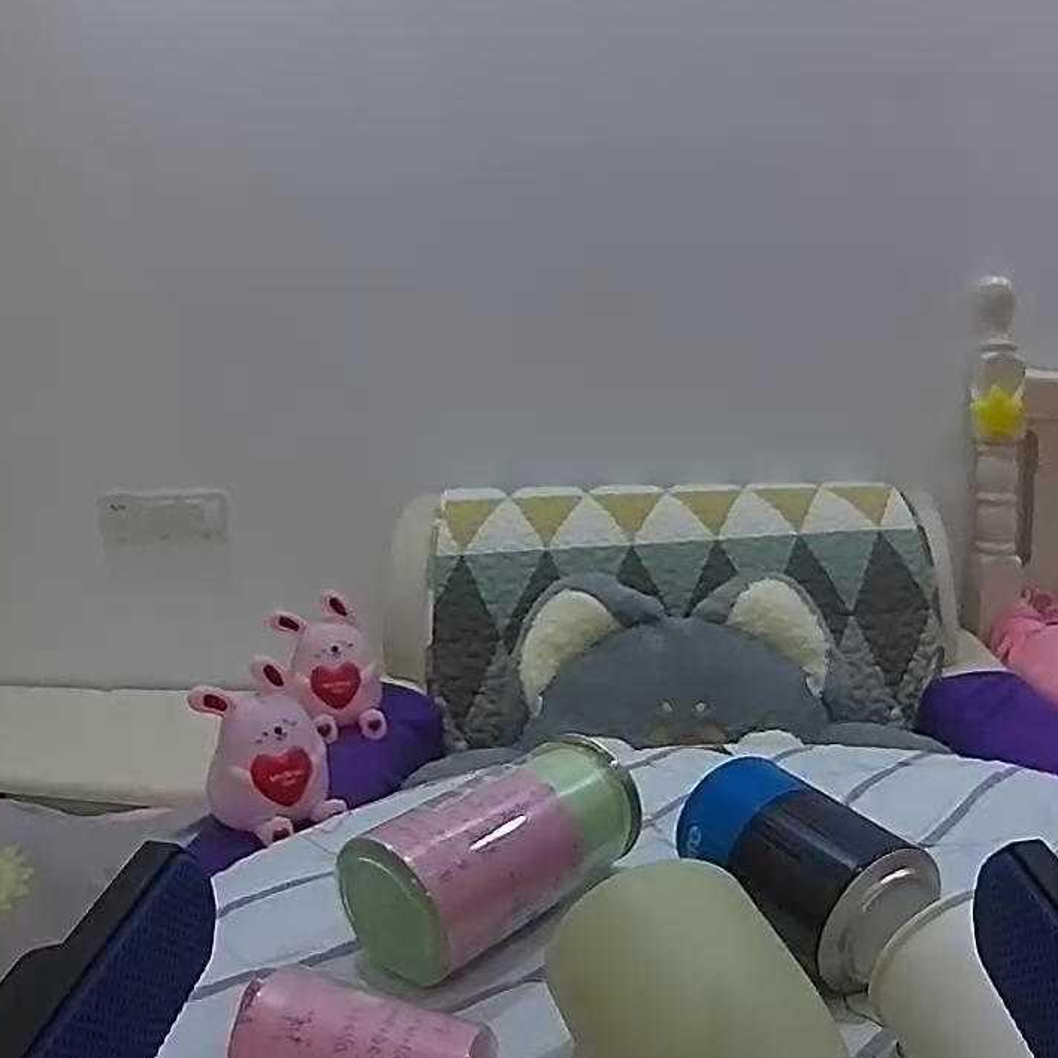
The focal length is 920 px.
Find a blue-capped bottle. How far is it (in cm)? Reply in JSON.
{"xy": [804, 870], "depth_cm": 33.7}
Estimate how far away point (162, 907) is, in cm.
9.5
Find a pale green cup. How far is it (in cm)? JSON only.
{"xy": [703, 1037], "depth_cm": 23.5}
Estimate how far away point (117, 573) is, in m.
1.415
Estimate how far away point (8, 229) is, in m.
1.286
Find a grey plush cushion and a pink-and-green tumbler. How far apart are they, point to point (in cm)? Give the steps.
Grey plush cushion: at (685, 646), depth ≈ 104.1 cm
Pink-and-green tumbler: at (486, 877), depth ≈ 35.0 cm
Gap in the image plane ≈ 15.6 cm
Depth gap = 104.1 - 35.0 = 69.1 cm
Total distance = √(gap in the image plane² + depth gap²) = √(15.6² + 69.1²) = 70.8 cm
